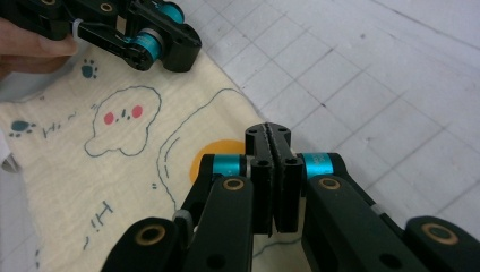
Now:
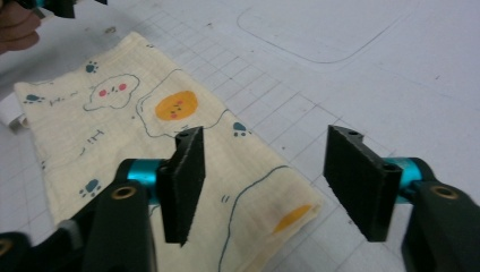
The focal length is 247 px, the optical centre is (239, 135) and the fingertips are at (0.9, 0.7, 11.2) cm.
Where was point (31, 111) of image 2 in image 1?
[20, 148]
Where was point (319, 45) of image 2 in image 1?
out of view
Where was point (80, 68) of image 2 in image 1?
[75, 70]
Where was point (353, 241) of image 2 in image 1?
out of view
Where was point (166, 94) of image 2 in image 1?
[206, 139]
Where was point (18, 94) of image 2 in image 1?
[2, 122]
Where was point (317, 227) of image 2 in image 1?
out of view
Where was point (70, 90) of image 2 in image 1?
[67, 109]
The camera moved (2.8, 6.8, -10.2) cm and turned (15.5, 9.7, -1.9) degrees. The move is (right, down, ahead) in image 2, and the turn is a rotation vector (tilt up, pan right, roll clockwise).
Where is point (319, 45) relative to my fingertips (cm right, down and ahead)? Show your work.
Same point in image 1: out of view, so can't triangulate
Depth ≈ 21.7 cm
Right of the camera = (x - centre x) · depth / focal length = (319 - 239) · 21.7 / 247 = 7.0 cm
Down from the camera = (y - centre y) · depth / focal length = (45 - 135) · 21.7 / 247 = -7.9 cm
Offset = (right, down, depth) - fingertips = (7.0, -7.9, 21.7) - (0.9, 0.7, 11.2) = (6.1, -8.6, 10.5) cm
If I closed now, would that point be between the fingertips? no
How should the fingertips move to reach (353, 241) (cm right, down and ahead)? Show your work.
Same point in image 1: out of view, so can't triangulate
Depth ≈ 12.2 cm
Right of the camera = (x - centre x) · depth / focal length = (353 - 239) · 12.2 / 247 = 5.6 cm
Down from the camera = (y - centre y) · depth / focal length = (241 - 135) · 12.2 / 247 = 5.2 cm
Offset = (right, down, depth) - fingertips = (5.6, 5.2, 12.2) - (0.9, 0.7, 11.2) = (4.7, 4.5, 1.0) cm
If I closed now, would that point be between the fingertips? no
